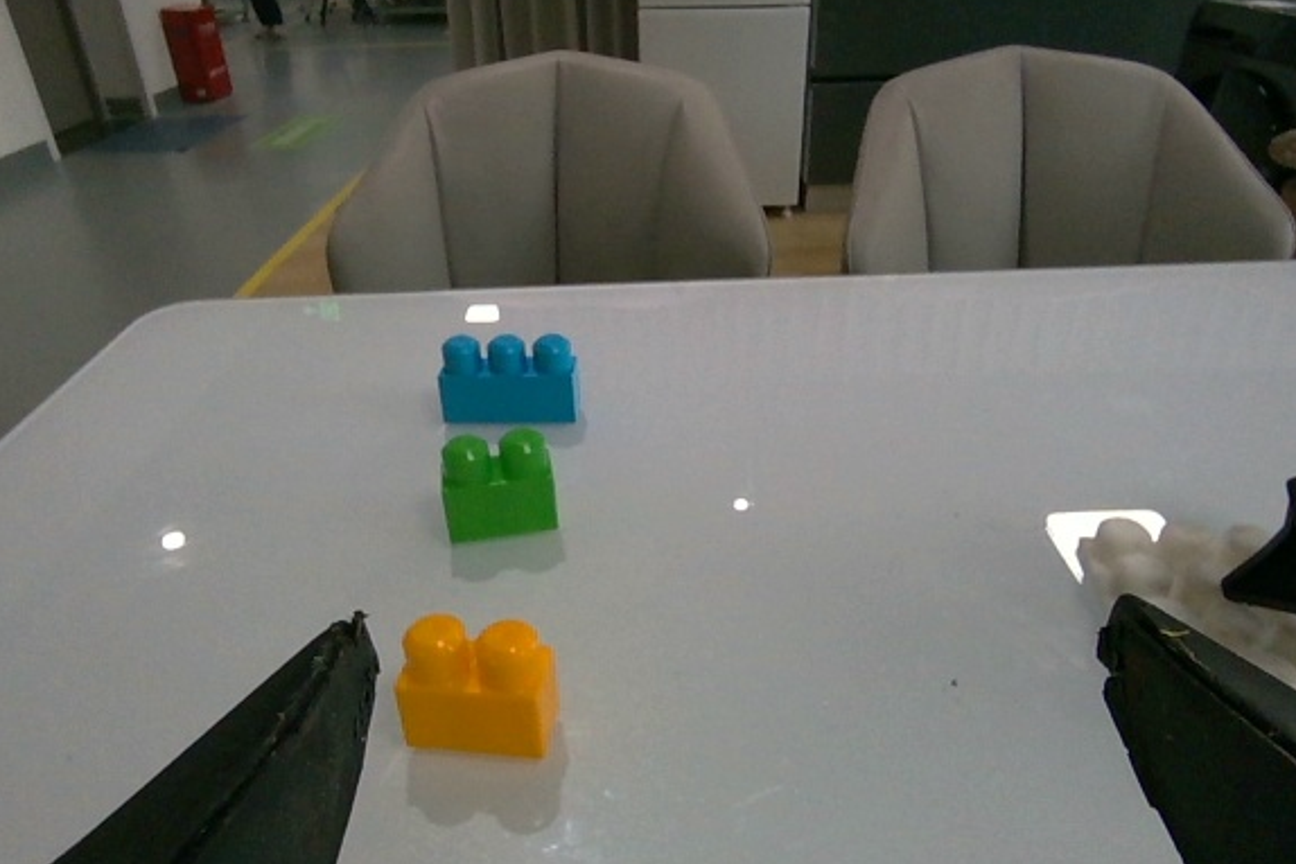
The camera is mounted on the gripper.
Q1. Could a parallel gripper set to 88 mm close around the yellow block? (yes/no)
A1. Yes.

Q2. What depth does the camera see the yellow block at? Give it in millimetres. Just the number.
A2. 381

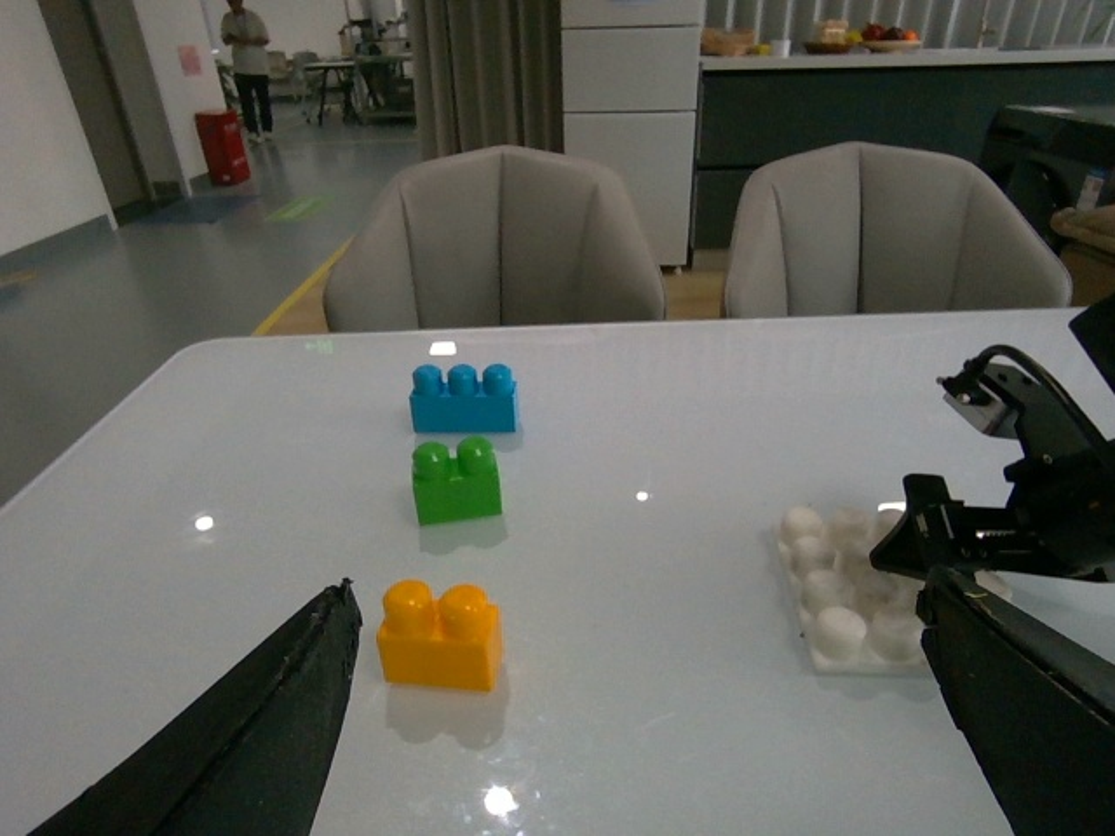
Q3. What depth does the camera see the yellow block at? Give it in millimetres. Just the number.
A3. 381

